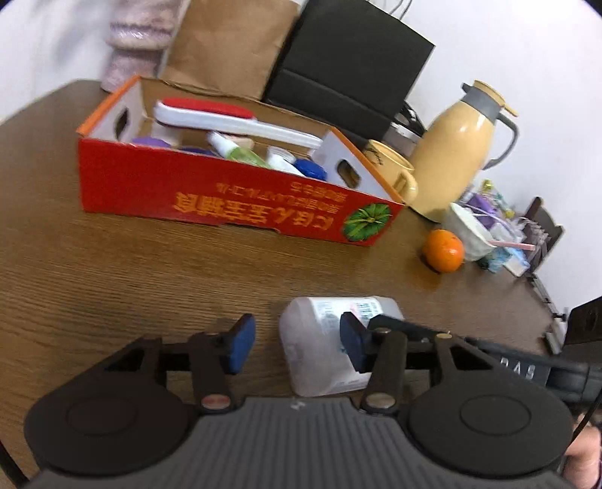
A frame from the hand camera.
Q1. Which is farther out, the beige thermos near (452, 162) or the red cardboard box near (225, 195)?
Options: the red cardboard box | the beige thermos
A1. the beige thermos

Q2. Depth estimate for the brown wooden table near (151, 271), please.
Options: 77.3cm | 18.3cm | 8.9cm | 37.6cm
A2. 18.3cm

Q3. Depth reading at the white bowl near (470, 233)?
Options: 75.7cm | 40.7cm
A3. 40.7cm

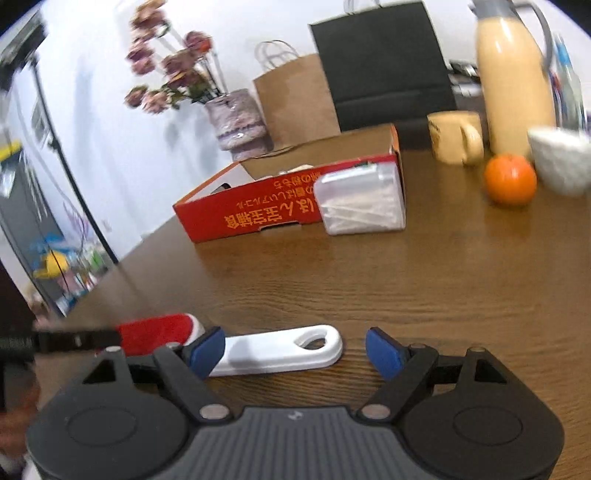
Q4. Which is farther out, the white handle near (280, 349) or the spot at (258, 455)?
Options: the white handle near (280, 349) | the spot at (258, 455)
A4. the white handle near (280, 349)

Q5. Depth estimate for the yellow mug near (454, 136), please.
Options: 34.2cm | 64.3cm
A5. 34.2cm

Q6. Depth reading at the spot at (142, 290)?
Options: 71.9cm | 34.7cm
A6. 34.7cm

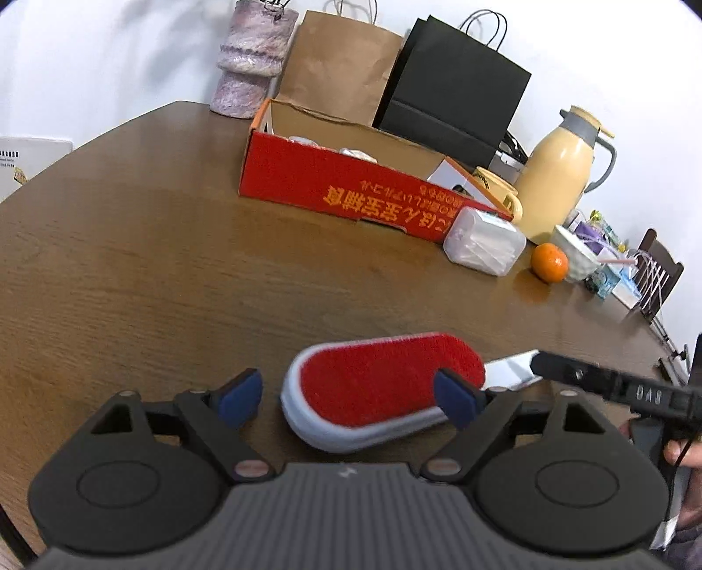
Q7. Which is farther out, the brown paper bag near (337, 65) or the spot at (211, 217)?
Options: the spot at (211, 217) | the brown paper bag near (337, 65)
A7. the brown paper bag near (337, 65)

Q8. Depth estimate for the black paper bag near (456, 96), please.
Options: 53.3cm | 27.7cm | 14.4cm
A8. 53.3cm

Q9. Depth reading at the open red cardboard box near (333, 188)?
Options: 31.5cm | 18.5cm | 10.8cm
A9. 31.5cm

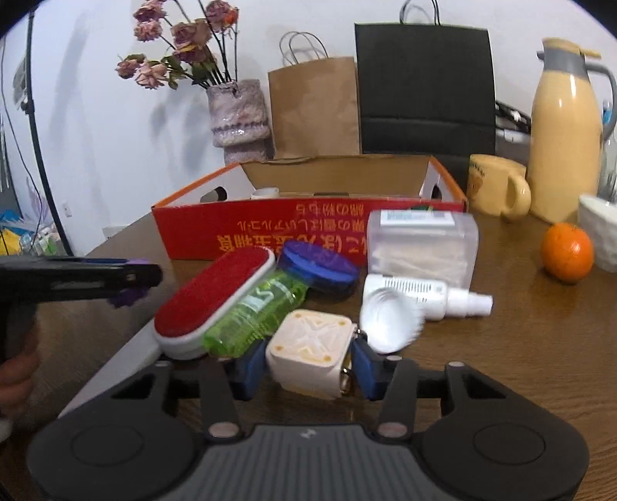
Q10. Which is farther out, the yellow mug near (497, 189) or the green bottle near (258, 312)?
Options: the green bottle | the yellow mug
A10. the yellow mug

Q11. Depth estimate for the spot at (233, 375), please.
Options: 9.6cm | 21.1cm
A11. 9.6cm

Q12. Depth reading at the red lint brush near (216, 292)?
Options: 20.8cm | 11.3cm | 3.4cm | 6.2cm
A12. 20.8cm

